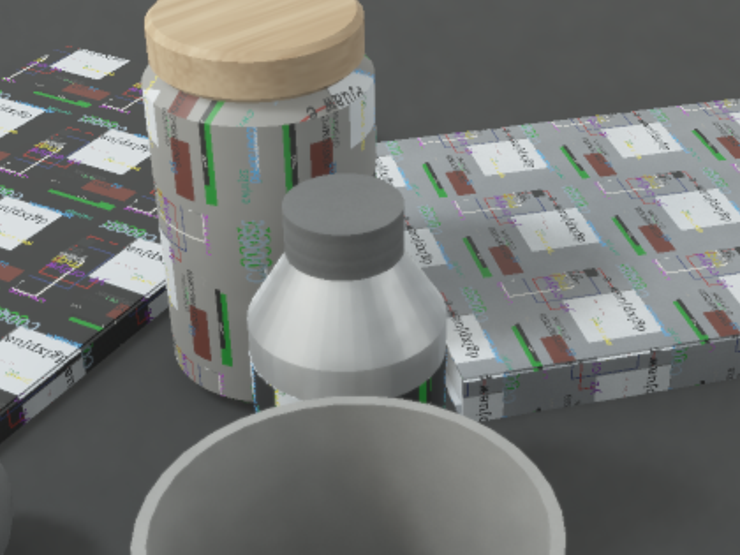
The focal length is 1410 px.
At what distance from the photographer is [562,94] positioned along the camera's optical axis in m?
0.633

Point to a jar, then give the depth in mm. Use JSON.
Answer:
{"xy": [242, 140], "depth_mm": 390}

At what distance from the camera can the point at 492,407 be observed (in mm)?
438

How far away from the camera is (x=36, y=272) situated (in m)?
0.497

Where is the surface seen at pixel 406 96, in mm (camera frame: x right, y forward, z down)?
(16, 634, -81)

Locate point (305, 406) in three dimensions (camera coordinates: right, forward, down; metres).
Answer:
(-0.015, 0.325, 0.030)

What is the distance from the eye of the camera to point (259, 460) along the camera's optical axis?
326mm

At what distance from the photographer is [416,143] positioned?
55.9 centimetres

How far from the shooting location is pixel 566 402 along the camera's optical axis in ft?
1.457

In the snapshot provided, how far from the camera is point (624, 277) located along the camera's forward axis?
475 mm

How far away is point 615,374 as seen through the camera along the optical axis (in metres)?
0.442
